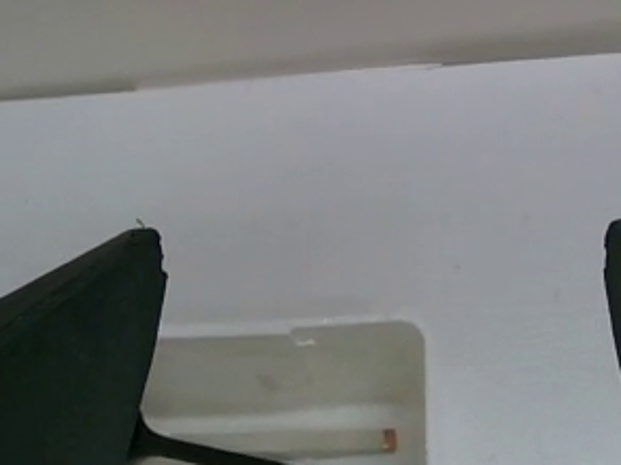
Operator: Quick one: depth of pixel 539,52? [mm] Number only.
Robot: 592
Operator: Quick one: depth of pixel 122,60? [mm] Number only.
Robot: 605
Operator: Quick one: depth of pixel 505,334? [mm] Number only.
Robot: 488
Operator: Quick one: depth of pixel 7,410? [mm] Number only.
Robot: 99
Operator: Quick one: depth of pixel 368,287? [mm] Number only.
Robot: 518
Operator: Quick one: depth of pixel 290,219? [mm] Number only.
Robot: 552
